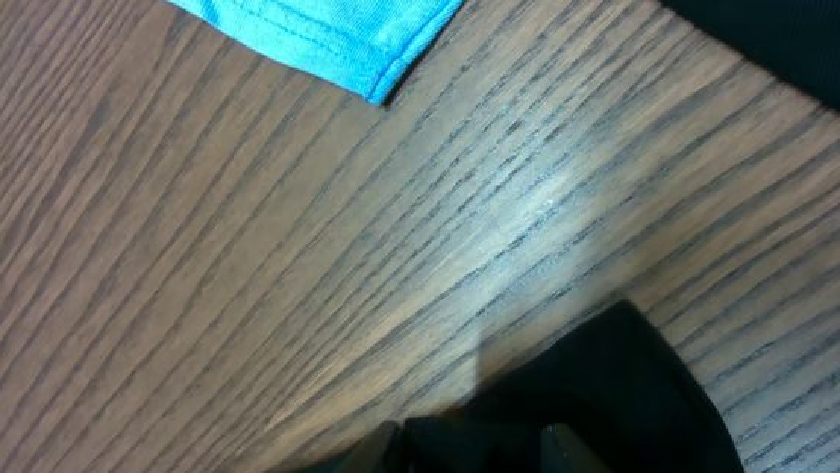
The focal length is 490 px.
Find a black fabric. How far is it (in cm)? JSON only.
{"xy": [608, 384], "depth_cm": 12.6}
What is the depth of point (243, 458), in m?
0.16
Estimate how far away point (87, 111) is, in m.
0.17
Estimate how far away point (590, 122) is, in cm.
12.3
